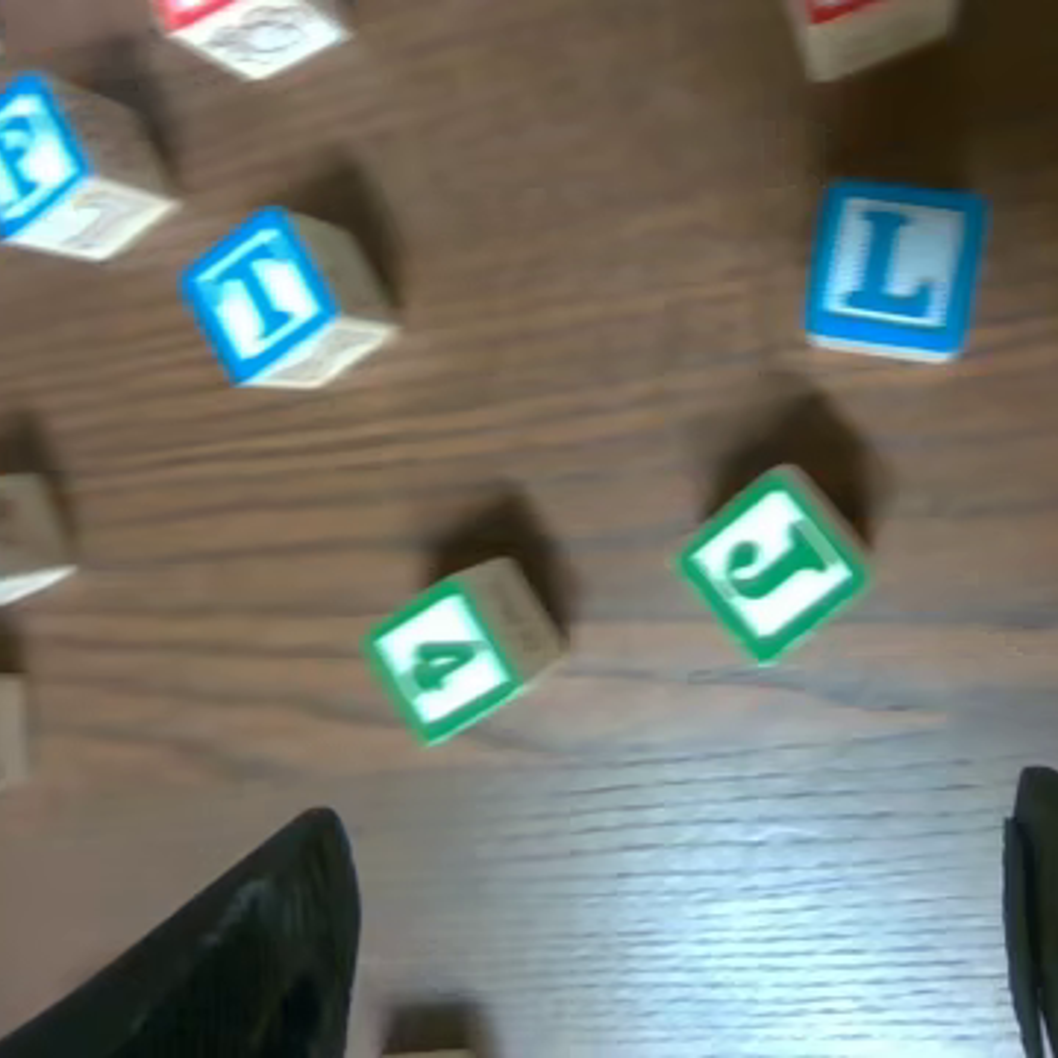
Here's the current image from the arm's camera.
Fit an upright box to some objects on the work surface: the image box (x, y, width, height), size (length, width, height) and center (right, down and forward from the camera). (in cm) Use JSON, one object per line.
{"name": "green letter block", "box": [364, 558, 200, 186], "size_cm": [3.5, 3.0, 3.0], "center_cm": [-1.2, 2.7, 23.1]}
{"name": "blue letter block", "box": [182, 209, 215, 179], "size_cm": [3.5, 3.5, 3.0], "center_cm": [-5.3, -5.3, 23.7]}

